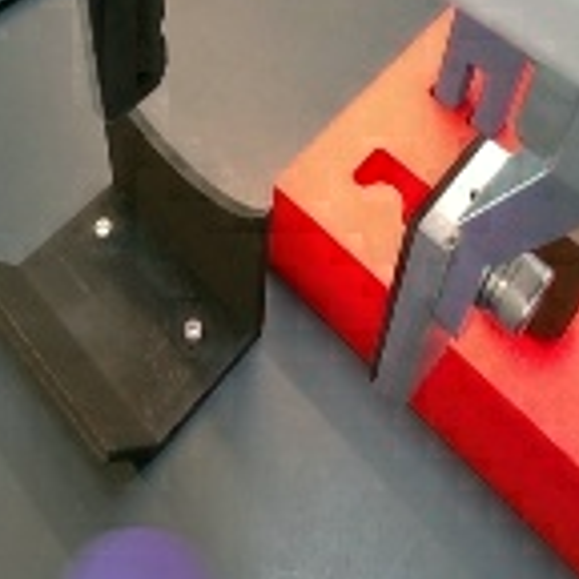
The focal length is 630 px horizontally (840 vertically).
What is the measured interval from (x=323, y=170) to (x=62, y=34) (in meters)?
0.236

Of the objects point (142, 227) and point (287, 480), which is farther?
point (142, 227)

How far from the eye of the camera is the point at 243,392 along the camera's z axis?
0.327m

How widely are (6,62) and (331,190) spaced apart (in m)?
0.258

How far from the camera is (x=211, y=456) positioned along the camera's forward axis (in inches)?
12.13

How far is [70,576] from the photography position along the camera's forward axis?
273 millimetres

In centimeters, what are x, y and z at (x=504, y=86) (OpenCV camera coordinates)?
(10.9, -7.8, 33.8)

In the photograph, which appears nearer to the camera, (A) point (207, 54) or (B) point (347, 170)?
(B) point (347, 170)

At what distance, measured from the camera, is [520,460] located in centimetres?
29.2

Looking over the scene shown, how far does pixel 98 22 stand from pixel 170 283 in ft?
0.645

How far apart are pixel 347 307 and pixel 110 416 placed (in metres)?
0.128

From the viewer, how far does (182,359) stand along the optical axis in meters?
0.324

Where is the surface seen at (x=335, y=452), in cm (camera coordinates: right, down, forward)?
(2.3, 6.1, 31.6)

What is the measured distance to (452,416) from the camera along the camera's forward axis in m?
0.312

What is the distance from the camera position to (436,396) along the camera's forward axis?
0.314 metres

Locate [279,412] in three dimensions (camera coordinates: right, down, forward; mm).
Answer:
(-6, 48, 324)

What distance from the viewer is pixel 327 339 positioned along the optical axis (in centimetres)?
34.7

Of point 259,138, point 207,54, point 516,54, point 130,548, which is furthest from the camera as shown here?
point 207,54

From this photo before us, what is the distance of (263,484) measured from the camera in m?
0.304

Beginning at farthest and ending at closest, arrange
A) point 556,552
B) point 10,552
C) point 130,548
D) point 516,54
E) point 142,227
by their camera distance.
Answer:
point 142,227 > point 516,54 > point 556,552 > point 10,552 > point 130,548

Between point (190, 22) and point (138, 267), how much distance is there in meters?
0.182

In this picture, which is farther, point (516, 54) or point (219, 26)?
point (219, 26)

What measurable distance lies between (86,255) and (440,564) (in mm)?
223
